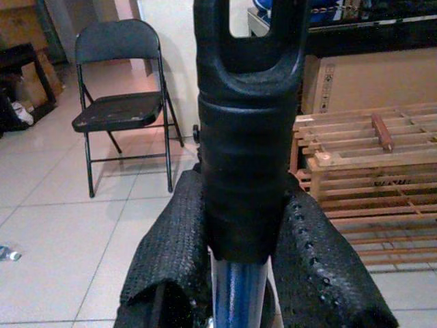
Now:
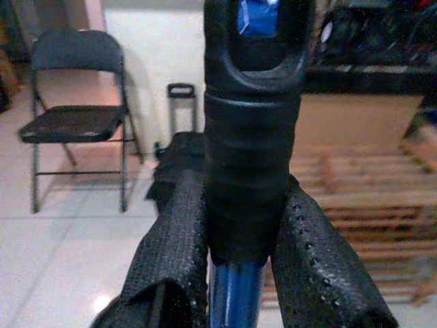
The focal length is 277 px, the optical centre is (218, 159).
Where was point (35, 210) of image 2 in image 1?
[92, 195]
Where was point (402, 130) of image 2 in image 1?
out of view
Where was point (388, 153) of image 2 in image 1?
out of view
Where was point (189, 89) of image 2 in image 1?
hidden
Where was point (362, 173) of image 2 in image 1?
[420, 132]
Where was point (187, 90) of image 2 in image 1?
hidden
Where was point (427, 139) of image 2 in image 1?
out of view
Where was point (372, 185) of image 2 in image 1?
[433, 142]
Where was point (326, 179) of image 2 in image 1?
[381, 139]
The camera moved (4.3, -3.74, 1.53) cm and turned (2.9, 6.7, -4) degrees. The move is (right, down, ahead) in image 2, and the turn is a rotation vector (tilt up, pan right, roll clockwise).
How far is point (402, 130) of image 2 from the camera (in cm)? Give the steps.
In image 1: out of view, so can't triangulate
Depth ≈ 89.7 cm
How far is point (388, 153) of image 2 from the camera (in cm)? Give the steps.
In image 1: out of view, so can't triangulate
Depth ≈ 82.6 cm
